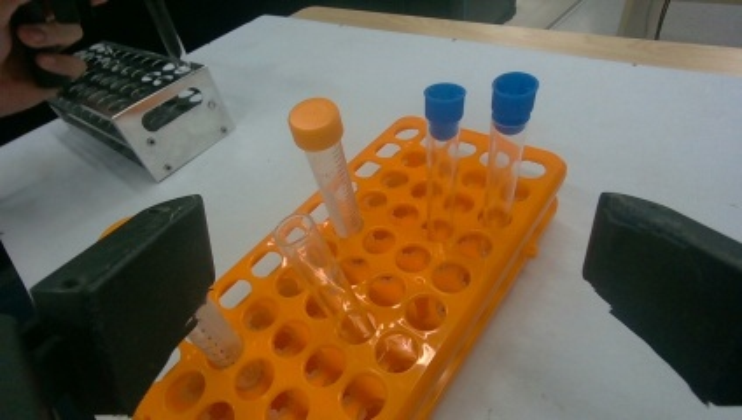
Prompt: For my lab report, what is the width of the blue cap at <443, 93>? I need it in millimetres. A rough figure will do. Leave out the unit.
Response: 14

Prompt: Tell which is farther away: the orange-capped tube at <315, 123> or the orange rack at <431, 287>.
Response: orange rack

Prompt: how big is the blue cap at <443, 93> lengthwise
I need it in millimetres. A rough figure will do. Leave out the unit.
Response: 22

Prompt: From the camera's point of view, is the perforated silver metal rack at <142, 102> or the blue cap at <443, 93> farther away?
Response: perforated silver metal rack

